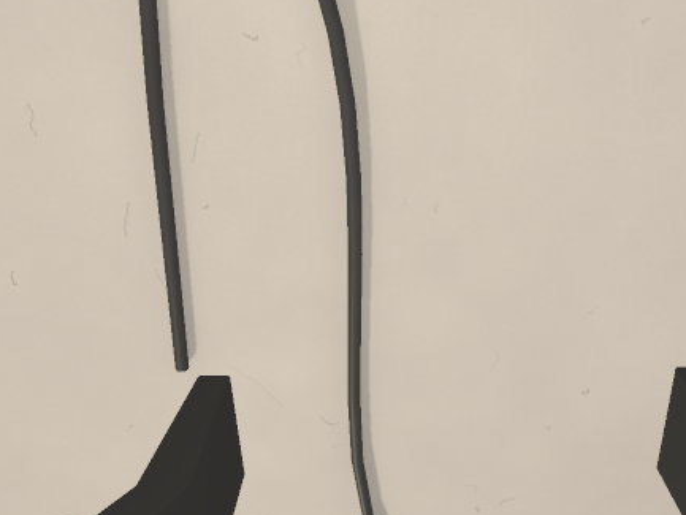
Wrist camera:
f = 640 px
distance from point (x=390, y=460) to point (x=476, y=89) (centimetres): 10.6
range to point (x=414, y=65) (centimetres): 13.3
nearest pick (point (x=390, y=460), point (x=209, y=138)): point (x=209, y=138)
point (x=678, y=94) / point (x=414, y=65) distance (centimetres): 5.8
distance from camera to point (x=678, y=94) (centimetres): 13.4
